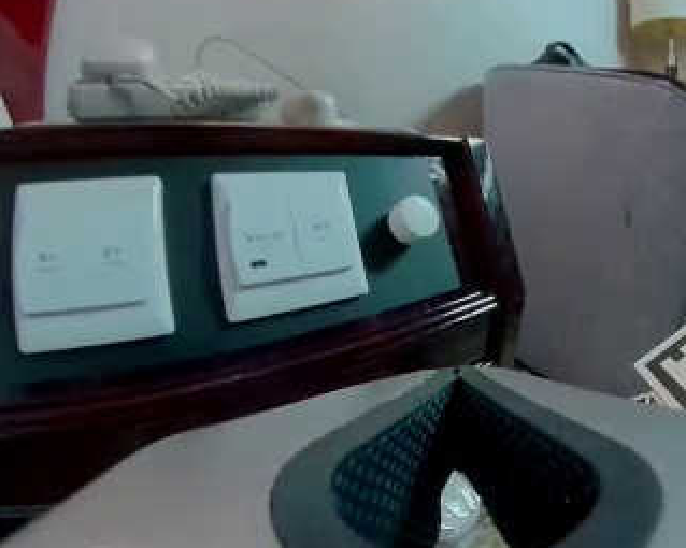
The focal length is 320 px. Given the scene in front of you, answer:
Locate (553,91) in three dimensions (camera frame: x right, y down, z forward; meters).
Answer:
(0.377, -0.337, 0.452)

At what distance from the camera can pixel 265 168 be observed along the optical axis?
212 millimetres

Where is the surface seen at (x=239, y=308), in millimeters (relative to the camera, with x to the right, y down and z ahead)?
(-58, 20, 194)

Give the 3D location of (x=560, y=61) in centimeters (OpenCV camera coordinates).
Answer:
(50.3, -51.5, 55.6)

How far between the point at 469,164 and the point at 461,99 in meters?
0.65

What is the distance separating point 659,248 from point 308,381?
1.671ft

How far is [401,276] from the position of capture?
238 millimetres

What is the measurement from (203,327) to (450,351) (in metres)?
0.18

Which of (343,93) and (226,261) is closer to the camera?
(226,261)

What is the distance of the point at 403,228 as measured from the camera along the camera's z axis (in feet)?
0.72

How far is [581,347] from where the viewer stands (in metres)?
0.52

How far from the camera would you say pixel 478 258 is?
265mm

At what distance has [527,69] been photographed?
0.50 metres

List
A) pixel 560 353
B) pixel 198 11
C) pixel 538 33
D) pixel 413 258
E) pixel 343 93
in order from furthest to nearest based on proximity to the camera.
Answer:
pixel 538 33 → pixel 343 93 → pixel 560 353 → pixel 198 11 → pixel 413 258

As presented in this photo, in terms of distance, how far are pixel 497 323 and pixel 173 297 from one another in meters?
0.25

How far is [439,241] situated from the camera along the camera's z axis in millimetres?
254

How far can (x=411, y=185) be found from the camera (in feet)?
0.82

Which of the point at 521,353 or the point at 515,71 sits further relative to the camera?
the point at 521,353

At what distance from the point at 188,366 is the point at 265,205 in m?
0.10

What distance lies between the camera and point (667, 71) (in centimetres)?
85.5

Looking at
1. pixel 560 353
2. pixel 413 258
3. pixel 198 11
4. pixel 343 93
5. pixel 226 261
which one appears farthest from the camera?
pixel 343 93

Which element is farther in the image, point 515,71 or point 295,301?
point 515,71

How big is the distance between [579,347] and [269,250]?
611 millimetres
